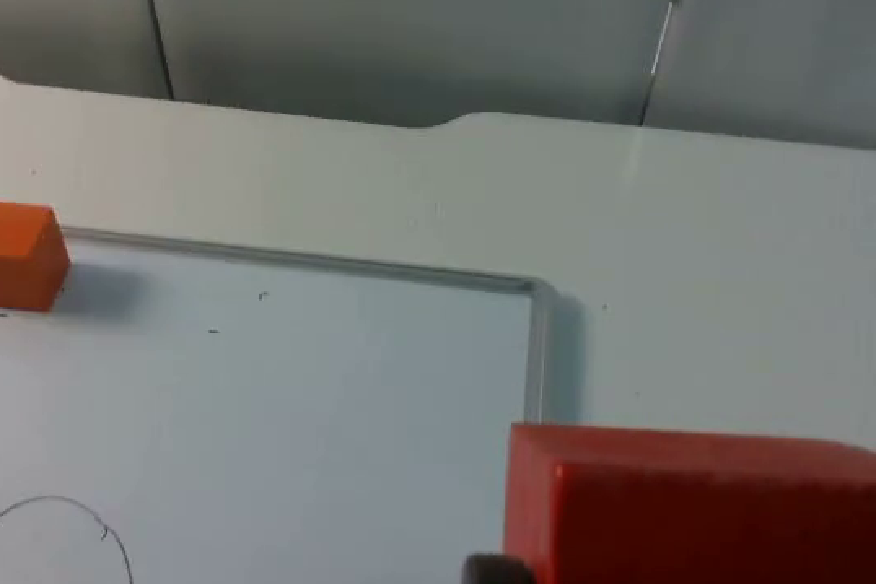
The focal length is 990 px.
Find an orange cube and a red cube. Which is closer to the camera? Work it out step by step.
Orange cube: pixel (10, 257), depth ≈ 60.8 cm
Red cube: pixel (697, 547), depth ≈ 10.5 cm
Comparison: 10.5 < 60.8
Closer: red cube
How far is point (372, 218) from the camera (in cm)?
70.7
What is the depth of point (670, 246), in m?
0.687
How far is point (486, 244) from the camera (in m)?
0.690
